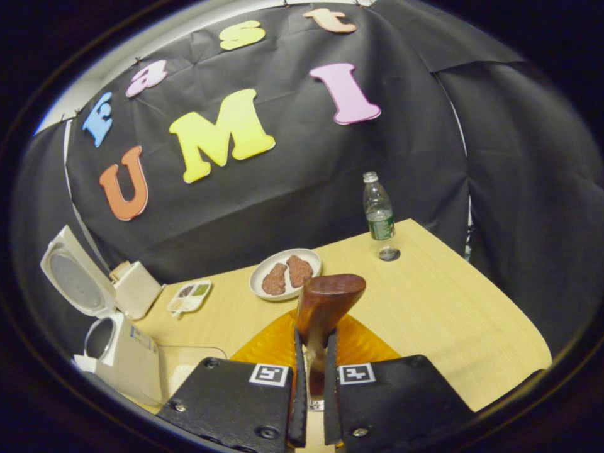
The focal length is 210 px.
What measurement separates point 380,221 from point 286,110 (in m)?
0.510

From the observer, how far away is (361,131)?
582 mm

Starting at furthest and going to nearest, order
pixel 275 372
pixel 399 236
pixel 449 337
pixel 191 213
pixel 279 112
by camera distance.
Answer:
1. pixel 191 213
2. pixel 279 112
3. pixel 399 236
4. pixel 449 337
5. pixel 275 372

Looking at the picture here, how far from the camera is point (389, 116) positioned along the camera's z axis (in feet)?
1.833

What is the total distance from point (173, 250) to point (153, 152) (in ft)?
1.474

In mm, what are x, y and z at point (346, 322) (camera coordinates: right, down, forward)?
(28, 70, 114)

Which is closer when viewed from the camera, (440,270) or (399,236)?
(440,270)

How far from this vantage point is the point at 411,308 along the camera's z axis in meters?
0.284

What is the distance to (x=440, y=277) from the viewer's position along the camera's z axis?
31.6 centimetres

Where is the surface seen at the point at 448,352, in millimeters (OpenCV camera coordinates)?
(204, 202, 172)

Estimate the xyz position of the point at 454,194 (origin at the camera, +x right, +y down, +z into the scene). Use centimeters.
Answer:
(61.4, -15.1, 63.7)

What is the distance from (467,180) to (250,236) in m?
0.896

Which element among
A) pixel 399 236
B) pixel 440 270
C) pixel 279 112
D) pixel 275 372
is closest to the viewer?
pixel 275 372

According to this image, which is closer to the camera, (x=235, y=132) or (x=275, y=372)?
(x=275, y=372)

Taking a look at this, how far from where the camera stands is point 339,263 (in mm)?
497

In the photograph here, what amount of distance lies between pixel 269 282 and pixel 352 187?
0.428m

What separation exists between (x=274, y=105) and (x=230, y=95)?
0.182m

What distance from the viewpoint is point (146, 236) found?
658 millimetres

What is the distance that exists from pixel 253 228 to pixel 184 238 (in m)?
0.286

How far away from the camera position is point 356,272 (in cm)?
44.0

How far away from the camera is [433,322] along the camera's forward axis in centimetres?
23.7

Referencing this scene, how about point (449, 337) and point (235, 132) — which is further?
point (235, 132)

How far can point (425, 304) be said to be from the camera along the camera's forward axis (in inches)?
10.90
